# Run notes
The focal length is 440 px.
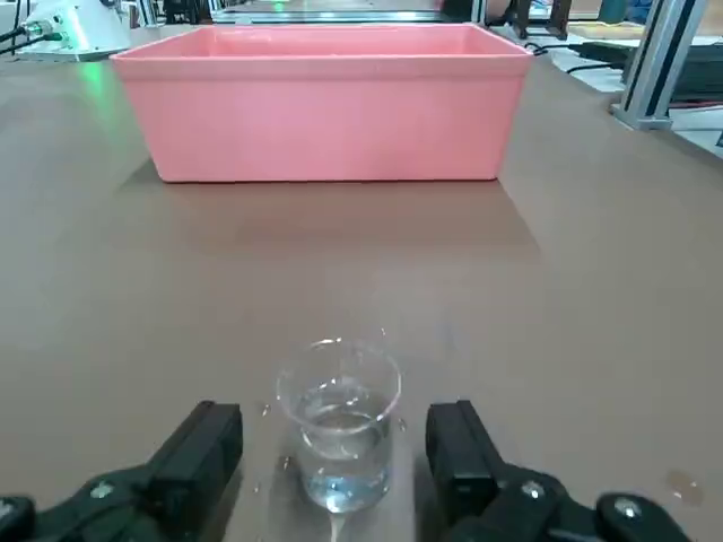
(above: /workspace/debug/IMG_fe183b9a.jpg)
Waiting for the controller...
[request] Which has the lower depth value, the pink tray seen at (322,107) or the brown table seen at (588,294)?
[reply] The brown table.
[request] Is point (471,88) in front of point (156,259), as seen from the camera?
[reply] No.
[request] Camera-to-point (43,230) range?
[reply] Around 31.8 cm.
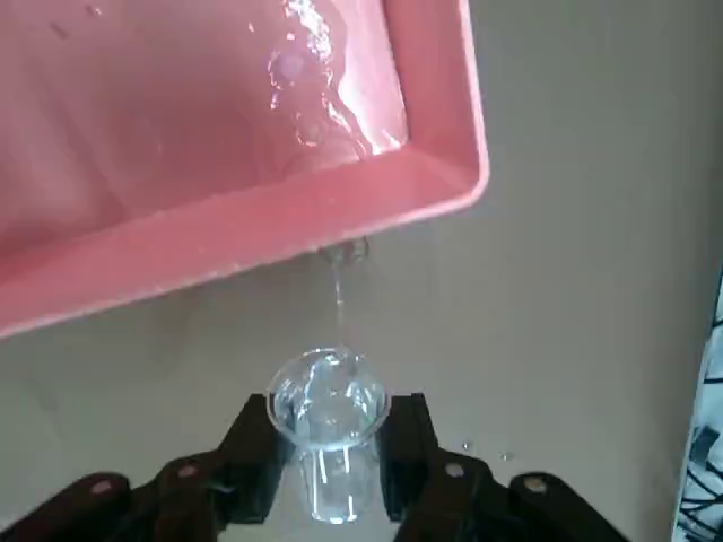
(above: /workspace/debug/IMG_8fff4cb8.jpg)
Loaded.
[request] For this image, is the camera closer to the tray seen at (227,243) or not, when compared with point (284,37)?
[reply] Yes.
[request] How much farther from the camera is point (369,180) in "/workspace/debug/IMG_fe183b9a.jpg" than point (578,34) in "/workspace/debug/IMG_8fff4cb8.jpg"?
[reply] 11.8 cm.
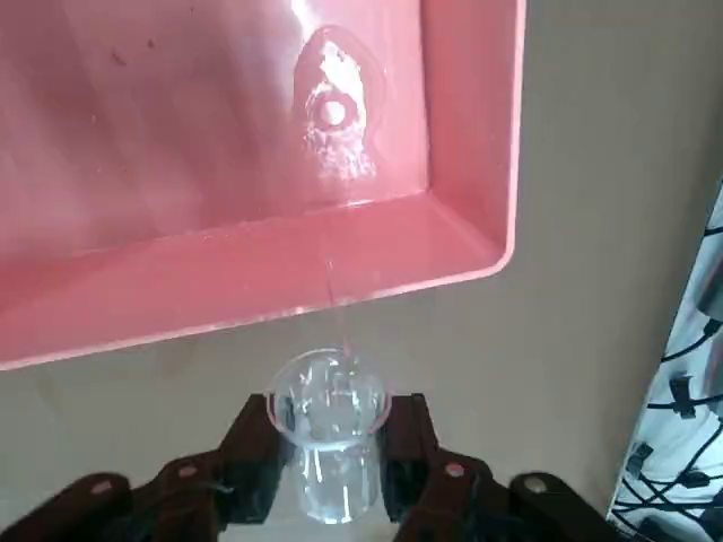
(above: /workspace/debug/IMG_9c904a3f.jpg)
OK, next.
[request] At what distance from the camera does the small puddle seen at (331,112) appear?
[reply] Around 26.5 cm.
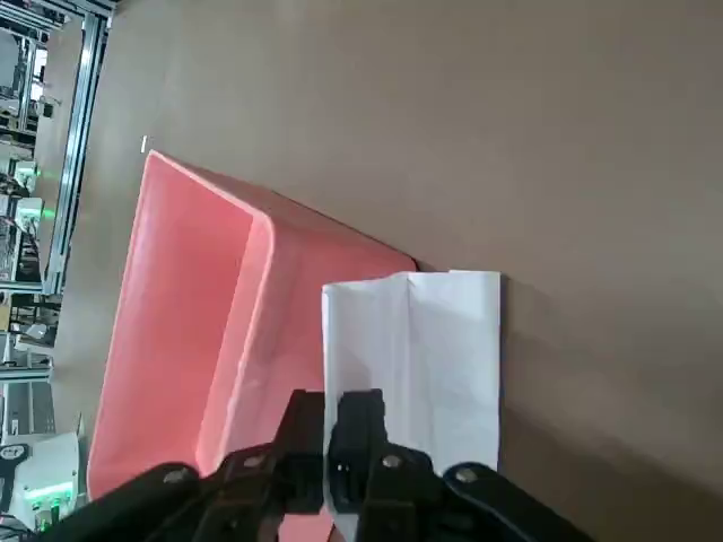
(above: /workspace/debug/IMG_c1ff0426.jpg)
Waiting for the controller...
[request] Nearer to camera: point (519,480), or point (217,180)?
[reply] Point (519,480).
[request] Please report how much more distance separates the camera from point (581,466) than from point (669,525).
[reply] Around 2.4 cm.
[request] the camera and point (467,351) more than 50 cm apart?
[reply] No.
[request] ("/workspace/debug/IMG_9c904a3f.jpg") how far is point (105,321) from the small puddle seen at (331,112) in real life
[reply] Around 17.1 cm.
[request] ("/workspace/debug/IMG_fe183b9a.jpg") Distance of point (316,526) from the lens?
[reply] Around 14.8 cm.
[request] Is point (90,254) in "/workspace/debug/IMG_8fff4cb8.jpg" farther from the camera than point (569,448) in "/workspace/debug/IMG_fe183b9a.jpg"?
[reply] Yes.
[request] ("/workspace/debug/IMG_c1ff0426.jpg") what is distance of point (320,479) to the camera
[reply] Around 11.5 cm.
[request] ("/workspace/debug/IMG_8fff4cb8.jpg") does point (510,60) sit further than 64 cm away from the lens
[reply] No.
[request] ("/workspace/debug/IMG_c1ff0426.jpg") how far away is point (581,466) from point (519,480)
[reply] Around 3.1 cm.
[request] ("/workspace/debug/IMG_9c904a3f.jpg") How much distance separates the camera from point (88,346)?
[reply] Around 20.1 cm.
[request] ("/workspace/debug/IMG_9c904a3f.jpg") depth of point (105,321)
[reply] Around 21.6 cm.
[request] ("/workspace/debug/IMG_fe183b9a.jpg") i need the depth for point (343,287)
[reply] Around 26.0 cm.
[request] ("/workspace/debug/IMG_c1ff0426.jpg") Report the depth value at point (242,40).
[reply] Around 49.8 cm.
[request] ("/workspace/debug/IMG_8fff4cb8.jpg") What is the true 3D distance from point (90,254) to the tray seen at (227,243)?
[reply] Around 9.5 cm.
